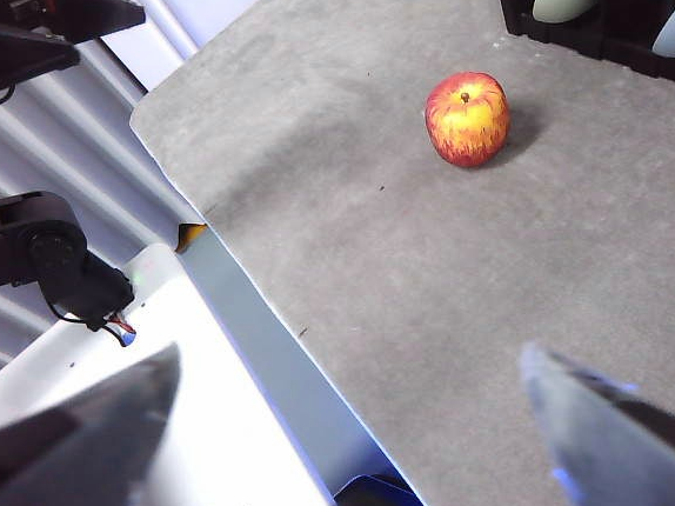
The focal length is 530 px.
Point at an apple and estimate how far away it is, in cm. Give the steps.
Pixel: (467, 117)
Opposite edges: (467, 72), (467, 167)
Apparent size = 167 − 72 = 95 px
Physical size ≈ 7.9 cm
Depth = focal length × physical size / apparent size = 530 × 7.9 / 95 = 44.1 cm
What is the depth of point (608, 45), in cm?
46.4
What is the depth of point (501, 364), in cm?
37.0
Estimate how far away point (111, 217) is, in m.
1.48
